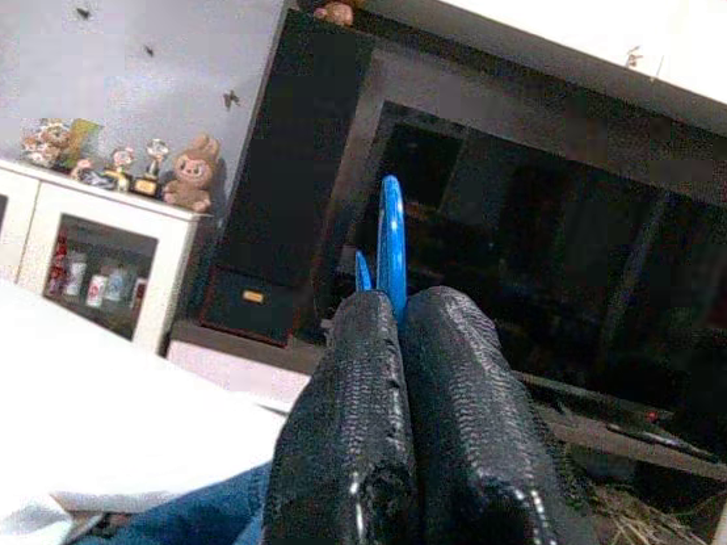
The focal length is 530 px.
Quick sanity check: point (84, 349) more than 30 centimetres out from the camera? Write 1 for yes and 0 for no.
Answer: 1
